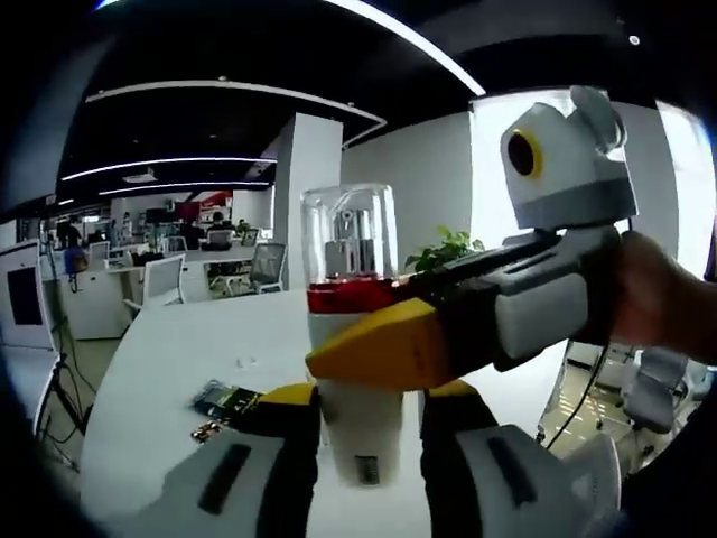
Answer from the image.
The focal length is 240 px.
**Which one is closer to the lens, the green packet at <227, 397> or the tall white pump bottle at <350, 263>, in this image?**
tall white pump bottle

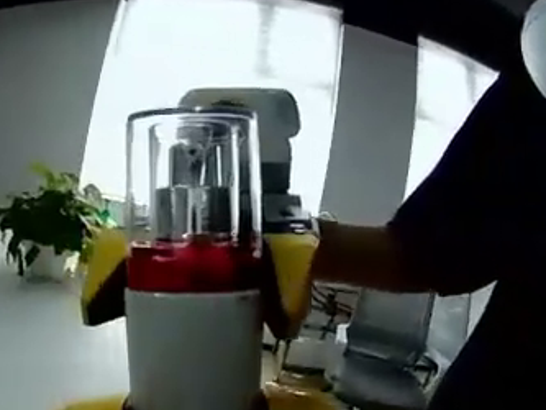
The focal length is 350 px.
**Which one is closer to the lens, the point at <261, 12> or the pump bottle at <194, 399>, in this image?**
pump bottle at <194, 399>

